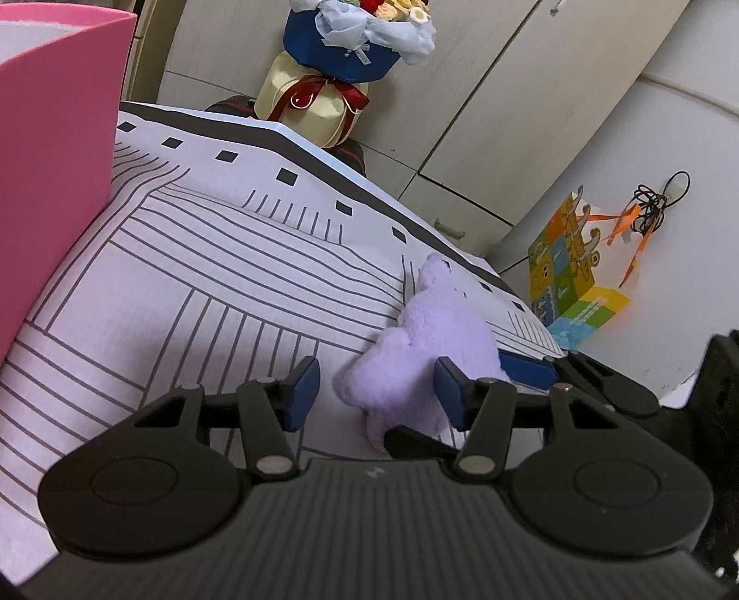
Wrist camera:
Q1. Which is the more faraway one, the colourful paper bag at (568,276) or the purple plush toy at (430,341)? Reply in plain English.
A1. The colourful paper bag.

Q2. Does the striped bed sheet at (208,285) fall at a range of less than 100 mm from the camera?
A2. nope

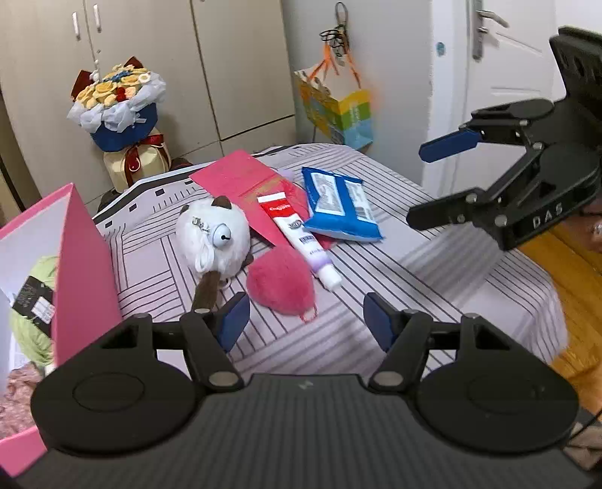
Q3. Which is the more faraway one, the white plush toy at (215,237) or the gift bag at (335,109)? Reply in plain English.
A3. The gift bag.

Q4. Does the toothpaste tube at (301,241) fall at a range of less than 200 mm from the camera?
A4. nope

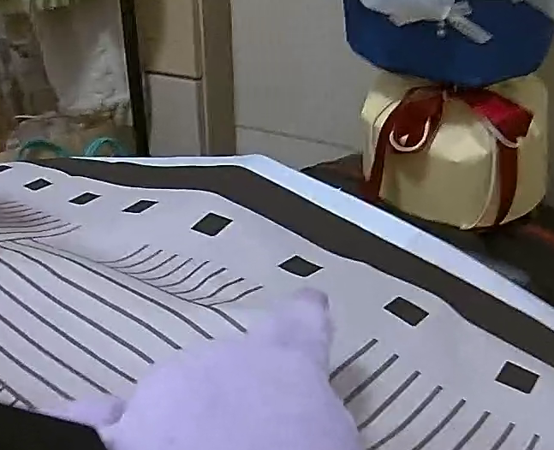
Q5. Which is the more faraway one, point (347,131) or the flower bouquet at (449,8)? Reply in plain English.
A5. Point (347,131).

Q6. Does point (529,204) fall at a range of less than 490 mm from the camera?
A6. nope

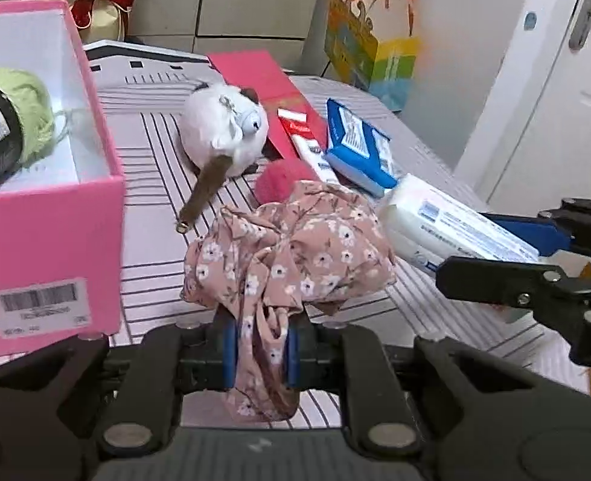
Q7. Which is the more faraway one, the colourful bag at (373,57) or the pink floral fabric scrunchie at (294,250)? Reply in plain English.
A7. The colourful bag.

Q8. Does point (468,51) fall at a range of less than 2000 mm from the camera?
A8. yep

